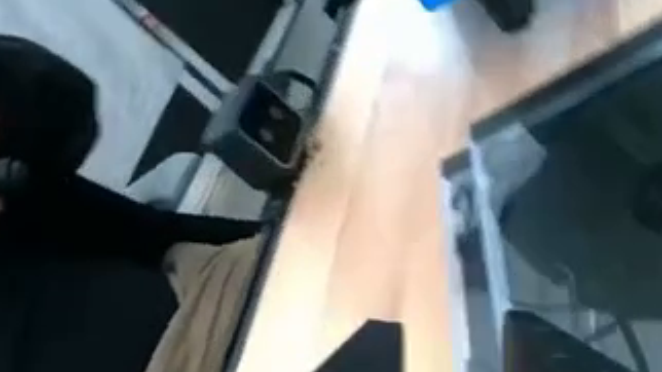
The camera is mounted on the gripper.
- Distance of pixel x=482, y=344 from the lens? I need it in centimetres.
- 22.3 cm
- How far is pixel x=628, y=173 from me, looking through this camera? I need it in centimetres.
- 22.3 cm
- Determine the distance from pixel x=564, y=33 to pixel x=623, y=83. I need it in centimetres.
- 5.9 cm
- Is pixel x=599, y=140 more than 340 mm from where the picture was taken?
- no
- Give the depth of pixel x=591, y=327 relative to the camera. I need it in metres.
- 0.195 m
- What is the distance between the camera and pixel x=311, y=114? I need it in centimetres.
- 41.9 cm
